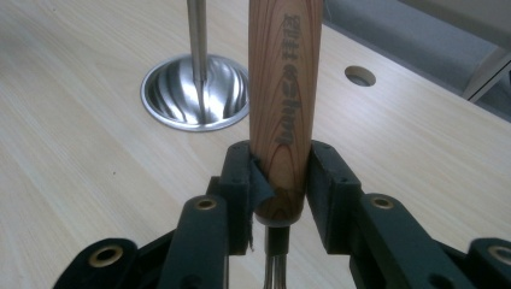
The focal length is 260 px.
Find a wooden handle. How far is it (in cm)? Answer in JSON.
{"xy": [285, 27], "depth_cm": 7.9}
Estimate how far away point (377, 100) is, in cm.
37.1
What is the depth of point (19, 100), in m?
0.30
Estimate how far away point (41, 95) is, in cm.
30.7
